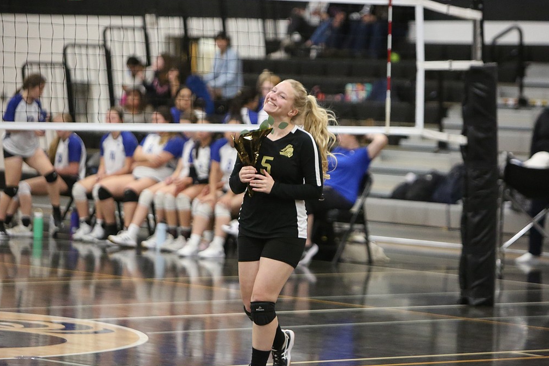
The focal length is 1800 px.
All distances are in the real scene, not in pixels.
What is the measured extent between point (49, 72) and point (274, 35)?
3.95 meters

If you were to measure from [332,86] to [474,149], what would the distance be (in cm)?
1304

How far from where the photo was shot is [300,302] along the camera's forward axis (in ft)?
45.0

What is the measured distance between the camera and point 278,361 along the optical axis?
918 cm

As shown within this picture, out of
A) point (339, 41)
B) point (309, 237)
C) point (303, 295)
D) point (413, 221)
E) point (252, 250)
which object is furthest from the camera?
point (339, 41)

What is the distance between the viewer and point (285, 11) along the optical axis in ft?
107

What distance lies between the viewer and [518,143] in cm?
2387

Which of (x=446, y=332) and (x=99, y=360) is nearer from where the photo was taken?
(x=99, y=360)

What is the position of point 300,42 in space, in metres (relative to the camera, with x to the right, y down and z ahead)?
(0.42, -2.26, 29.01)

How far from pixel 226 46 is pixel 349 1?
822 centimetres

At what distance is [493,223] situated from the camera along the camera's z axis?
1390 cm

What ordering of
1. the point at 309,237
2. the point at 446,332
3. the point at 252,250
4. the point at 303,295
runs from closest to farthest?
the point at 252,250 → the point at 446,332 → the point at 303,295 → the point at 309,237

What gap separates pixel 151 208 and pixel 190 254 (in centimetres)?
287

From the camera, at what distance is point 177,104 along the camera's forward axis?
19.8 metres

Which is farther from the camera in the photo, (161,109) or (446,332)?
(161,109)

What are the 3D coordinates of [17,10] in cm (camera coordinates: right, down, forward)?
(-441, -296, 3089)

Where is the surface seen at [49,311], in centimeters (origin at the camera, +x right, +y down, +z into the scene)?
(-154, 88, 1230)

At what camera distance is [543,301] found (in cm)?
1451

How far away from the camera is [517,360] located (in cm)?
1052

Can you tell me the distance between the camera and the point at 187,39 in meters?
25.1

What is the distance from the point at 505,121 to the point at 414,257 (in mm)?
5953

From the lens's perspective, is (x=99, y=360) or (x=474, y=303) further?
(x=474, y=303)

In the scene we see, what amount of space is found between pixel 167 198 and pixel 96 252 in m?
1.11
